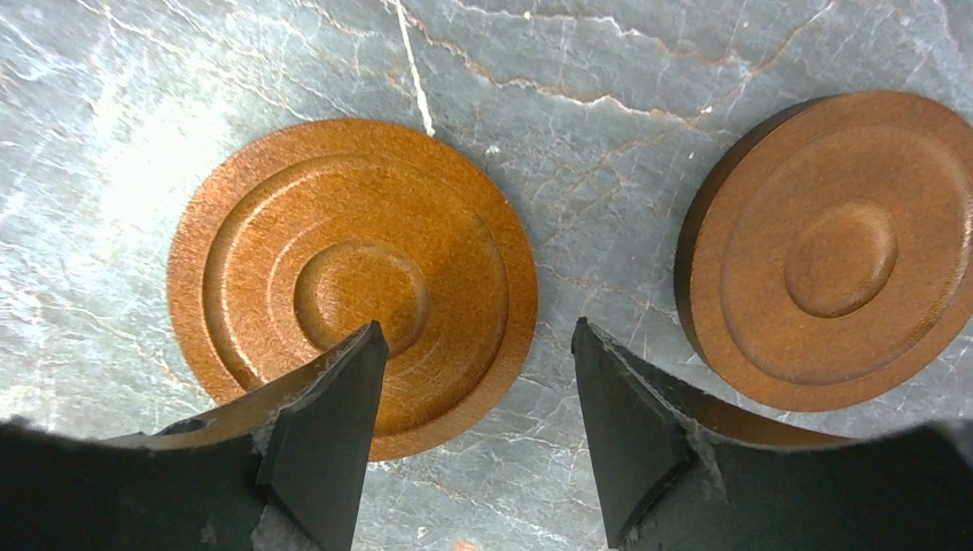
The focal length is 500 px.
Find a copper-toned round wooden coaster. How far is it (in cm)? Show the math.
Pixel: (349, 229)
Opposite edges: (183, 216), (528, 346)
Apparent span = sqrt((528 - 183)**2 + (346 - 216)**2) = 369 px
True span ~ 10.7 cm
Depth = focal length * true span / apparent span = 500 * 10.7 / 369 = 14.5 cm
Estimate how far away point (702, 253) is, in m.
0.16
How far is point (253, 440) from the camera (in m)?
0.07
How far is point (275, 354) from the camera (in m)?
0.15
